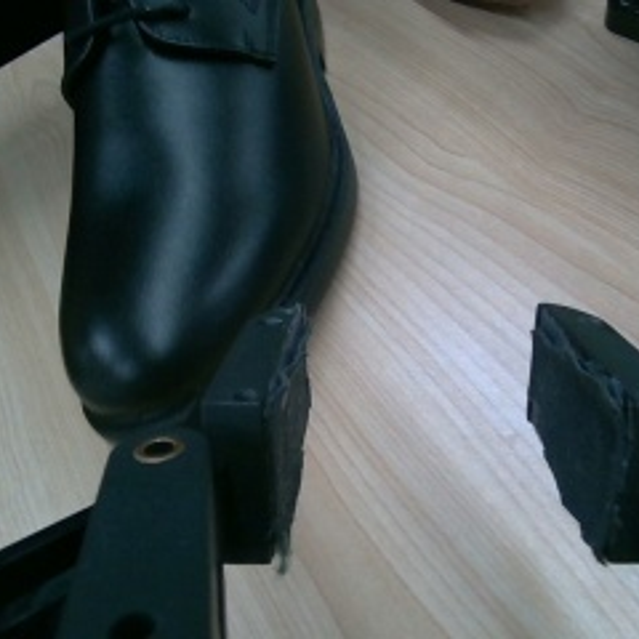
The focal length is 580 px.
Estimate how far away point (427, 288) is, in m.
0.21
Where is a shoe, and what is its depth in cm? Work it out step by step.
Location: (211, 206)
Edge pixels: (70, 219), (350, 219)
Size in pixels = 350 - 70 = 280 px
Actual size: about 9.9 cm
Distance = focal length * actual size / size in pixels = 580 * 9.9 / 280 = 20.5 cm
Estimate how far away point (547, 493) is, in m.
0.16
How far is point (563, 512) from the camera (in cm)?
15.8
